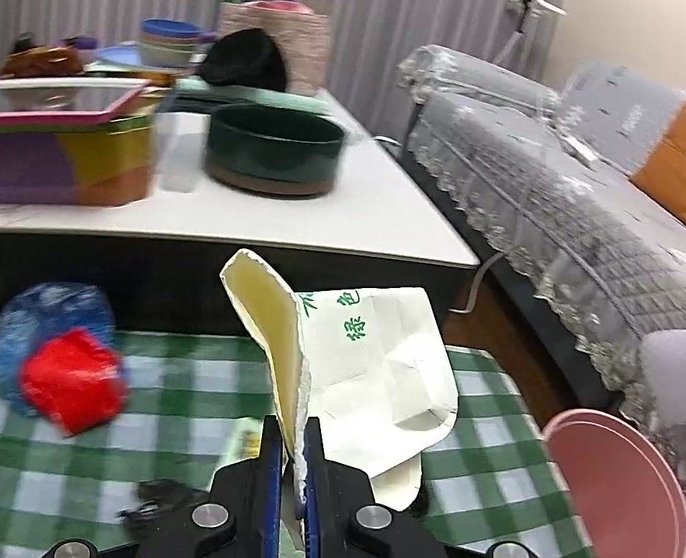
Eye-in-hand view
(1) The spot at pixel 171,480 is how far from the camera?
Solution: 9.3 in
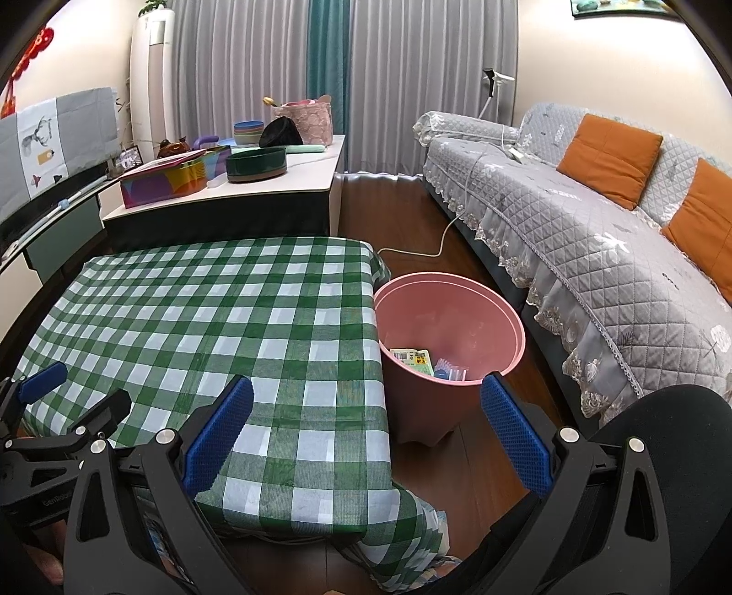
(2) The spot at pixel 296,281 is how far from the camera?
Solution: 16.3 in
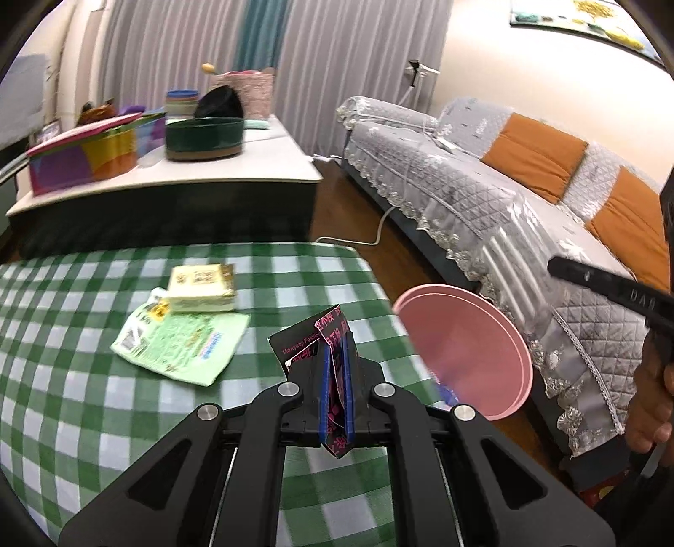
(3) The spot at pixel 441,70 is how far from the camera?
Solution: 64.6 in
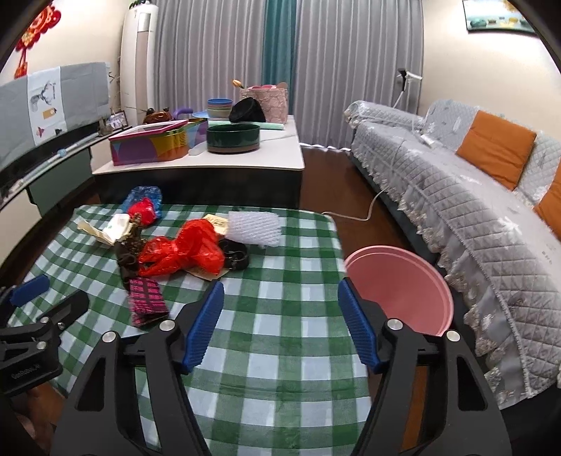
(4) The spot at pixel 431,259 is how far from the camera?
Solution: 25.6 in
